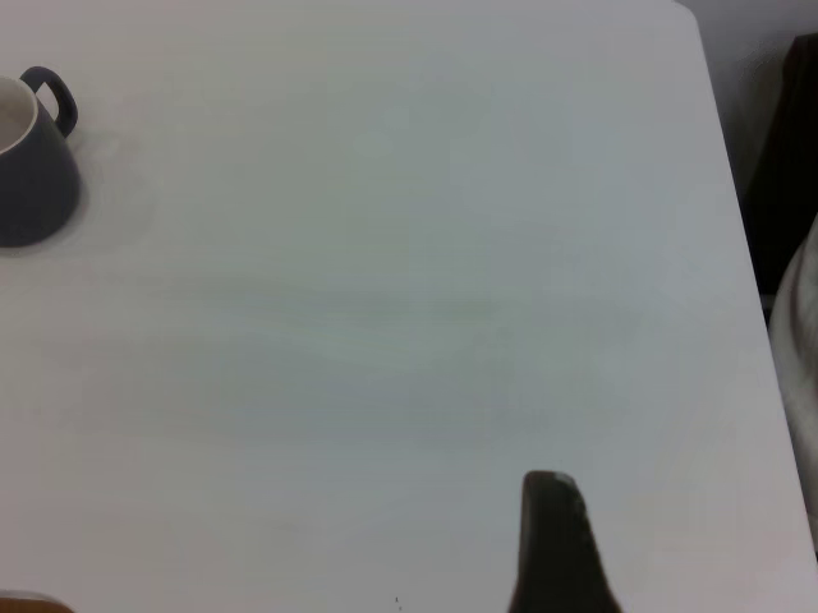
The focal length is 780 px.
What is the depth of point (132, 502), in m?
0.453
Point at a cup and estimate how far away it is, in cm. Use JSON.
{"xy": [38, 166], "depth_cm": 49.0}
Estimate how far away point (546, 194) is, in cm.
56.4
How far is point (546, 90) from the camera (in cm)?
61.4
